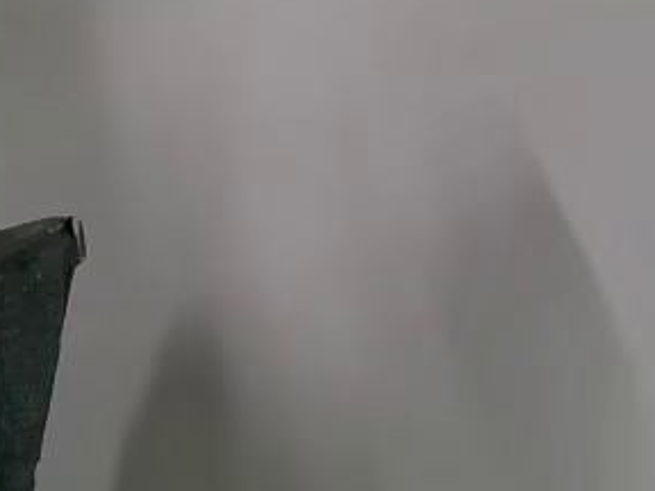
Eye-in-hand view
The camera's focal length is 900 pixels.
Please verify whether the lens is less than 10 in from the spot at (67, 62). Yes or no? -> yes
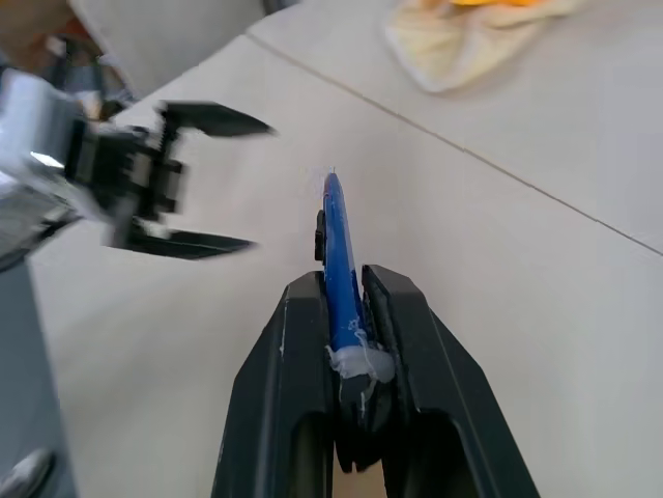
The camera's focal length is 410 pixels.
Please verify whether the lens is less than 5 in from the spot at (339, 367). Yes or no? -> yes
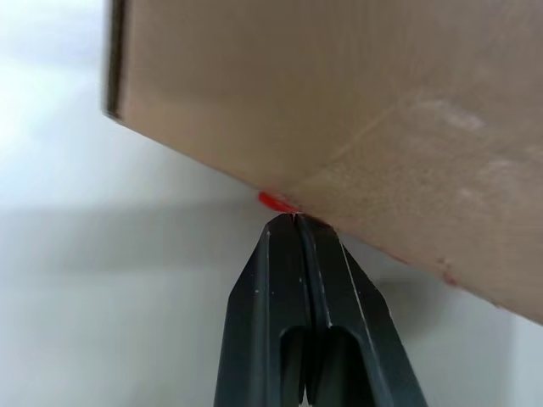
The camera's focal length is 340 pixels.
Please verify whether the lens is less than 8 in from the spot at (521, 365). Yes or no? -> yes
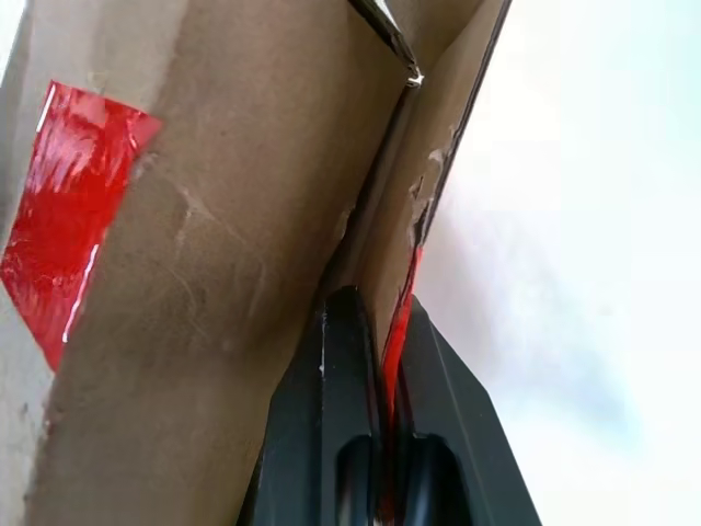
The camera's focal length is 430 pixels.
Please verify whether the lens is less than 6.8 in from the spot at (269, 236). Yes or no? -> yes
